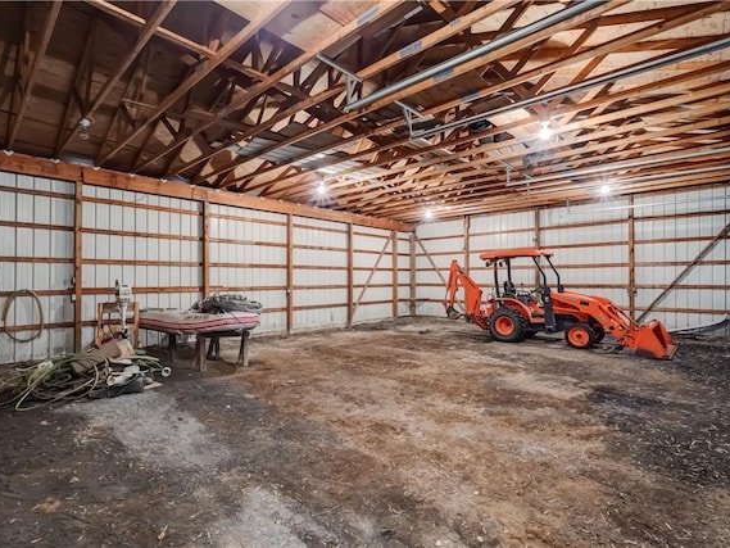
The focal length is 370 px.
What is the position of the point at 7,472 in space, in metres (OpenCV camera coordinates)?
(-2.35, 1.30, 2.45)

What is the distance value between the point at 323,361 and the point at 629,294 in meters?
7.13

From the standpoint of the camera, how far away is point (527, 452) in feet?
8.94

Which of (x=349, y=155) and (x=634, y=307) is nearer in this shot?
(x=349, y=155)

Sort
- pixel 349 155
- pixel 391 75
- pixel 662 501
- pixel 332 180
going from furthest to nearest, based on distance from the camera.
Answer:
pixel 332 180, pixel 349 155, pixel 391 75, pixel 662 501

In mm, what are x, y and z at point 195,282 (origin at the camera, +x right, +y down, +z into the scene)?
(-3319, 177, 7335)

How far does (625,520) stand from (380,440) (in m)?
1.57

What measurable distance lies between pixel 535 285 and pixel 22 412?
994 cm

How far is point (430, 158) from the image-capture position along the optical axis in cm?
579

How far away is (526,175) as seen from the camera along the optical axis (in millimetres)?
6823

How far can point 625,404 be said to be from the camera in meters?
3.72

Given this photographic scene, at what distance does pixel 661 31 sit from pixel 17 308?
802 cm

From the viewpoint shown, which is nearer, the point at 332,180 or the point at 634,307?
the point at 332,180

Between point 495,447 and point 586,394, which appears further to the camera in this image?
point 586,394

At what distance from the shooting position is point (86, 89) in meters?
4.18

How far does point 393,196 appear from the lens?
28.6ft

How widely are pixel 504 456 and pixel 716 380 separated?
3.76 metres

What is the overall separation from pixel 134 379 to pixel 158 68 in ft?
11.3

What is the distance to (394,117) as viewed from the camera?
474 cm

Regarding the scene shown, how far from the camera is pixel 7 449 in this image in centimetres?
276

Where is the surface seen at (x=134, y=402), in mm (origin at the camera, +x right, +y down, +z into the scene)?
(-2391, 1329, 3871)

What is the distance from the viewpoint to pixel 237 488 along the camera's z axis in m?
2.27

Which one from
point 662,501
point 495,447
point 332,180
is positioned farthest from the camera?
point 332,180
